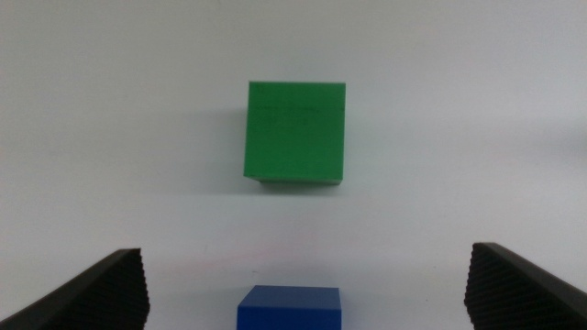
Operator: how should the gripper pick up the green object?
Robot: grip it by opposite sides
Operator: Ignore everything else; how wide is the green cube located at column 296, row 133 (cm)? Reply in plain English.
Robot: Just about 5 cm.
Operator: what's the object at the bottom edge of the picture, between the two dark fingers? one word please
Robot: block
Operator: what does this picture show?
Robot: a green block and a partly visible blue block on a pale surface, with two dark gripper fingers at the bottom corners.
Operator: What's the depth of the blue cube located at column 289, row 308 in this frame (cm)? Reply in plain English.
Robot: Roughly 19 cm.
